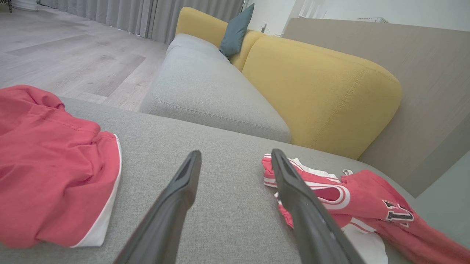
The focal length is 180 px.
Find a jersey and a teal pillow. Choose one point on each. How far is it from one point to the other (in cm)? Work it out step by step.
Jersey: pixel (364, 204), depth ≈ 22.4 cm
Teal pillow: pixel (230, 44), depth ≈ 172.6 cm
Offset in the image plane ≈ 103.2 cm
Depth offset = 172.6 − 22.4 = 150.2 cm
Distance = √(offset in the image plane² + depth offset²) = √(103.2² + 150.2²) = 182.2 cm
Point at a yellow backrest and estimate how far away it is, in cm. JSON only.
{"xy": [332, 92], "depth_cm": 64.5}
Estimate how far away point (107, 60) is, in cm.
153.9
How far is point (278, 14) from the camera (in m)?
1.835
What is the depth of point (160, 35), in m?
3.071
